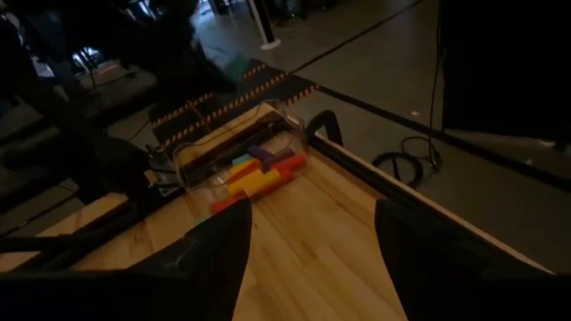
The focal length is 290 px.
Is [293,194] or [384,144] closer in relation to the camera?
[293,194]

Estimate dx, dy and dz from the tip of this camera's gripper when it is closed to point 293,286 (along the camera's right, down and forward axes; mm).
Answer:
(-1, 163, 315)

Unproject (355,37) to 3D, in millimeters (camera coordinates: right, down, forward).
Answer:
(780, -1430, 3342)

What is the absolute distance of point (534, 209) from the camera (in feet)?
4.125

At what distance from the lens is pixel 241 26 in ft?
15.665

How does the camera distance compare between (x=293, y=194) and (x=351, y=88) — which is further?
(x=351, y=88)

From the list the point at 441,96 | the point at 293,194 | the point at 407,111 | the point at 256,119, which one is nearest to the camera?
the point at 293,194

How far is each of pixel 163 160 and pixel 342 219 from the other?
0.496 metres

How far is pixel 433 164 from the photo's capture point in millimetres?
1593

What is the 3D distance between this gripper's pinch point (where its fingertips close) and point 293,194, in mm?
456

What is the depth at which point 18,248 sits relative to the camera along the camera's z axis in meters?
0.531

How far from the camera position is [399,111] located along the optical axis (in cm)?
207.8

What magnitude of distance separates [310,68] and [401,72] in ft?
3.197

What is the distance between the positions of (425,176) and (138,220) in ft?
4.638

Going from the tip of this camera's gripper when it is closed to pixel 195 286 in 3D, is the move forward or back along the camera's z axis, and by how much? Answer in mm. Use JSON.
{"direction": "back", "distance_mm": 51}

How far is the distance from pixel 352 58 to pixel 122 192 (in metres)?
2.798

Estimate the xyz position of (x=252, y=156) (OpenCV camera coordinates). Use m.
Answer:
(-0.078, -0.013, 0.654)

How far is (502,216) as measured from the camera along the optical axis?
50.25 inches

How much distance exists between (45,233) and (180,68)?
650 mm

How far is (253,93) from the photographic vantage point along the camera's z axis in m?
2.989

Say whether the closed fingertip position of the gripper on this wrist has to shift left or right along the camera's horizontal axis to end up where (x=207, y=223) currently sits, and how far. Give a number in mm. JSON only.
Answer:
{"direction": "left", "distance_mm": 34}

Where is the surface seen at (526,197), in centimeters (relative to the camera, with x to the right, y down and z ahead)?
(108.6, 16.1, 131.0)

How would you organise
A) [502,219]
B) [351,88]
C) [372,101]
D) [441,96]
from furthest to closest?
[351,88] → [372,101] → [441,96] → [502,219]

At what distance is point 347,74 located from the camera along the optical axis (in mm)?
2729

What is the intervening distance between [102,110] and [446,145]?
5.549 feet

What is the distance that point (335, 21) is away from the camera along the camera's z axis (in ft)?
12.883

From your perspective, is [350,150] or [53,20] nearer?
[53,20]
